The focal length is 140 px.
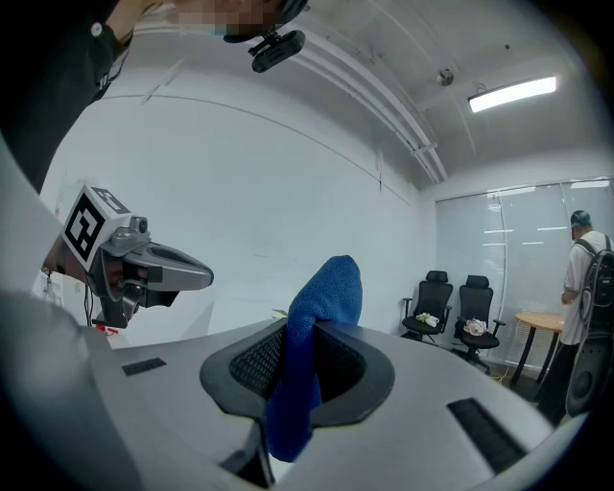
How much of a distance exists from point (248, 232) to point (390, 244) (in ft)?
5.117

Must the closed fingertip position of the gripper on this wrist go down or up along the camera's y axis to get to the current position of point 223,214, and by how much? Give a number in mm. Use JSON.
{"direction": "up", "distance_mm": 252}

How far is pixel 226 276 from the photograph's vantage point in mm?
805

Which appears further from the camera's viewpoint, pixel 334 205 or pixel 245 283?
pixel 334 205

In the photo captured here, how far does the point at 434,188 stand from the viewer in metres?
1.910

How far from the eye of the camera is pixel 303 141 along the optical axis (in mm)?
1065

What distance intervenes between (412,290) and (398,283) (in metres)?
0.519

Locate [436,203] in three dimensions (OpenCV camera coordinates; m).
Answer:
(2.153, -0.716, 1.869)

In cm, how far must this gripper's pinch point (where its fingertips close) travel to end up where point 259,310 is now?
91.3

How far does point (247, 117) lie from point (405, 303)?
110.90 inches

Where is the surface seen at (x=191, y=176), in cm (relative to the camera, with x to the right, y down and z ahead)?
(-70.2, -42.8, 69.6)

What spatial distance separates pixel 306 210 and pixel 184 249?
84.7 centimetres

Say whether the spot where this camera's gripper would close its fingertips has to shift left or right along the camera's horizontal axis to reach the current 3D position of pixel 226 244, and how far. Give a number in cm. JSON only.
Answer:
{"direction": "left", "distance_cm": 47.3}

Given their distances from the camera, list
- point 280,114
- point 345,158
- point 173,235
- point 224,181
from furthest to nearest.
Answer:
point 345,158
point 280,114
point 224,181
point 173,235

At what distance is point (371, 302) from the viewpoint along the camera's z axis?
1.442 m

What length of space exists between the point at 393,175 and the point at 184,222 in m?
2.342

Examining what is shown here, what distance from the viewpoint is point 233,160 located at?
32.14 inches

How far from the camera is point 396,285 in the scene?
168.3cm

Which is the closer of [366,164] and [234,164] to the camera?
[234,164]

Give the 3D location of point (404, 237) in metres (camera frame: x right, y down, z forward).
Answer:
(1.345, -0.133, 1.776)

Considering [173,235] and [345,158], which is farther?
[345,158]

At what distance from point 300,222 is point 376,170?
1248mm

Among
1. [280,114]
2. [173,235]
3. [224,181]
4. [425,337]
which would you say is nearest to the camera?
[173,235]

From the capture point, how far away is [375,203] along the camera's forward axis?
147.4cm

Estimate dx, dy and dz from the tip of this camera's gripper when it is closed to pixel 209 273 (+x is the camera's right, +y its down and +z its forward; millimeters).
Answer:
(-112, -20, 52)

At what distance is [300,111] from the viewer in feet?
3.451

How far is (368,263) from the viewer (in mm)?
1403
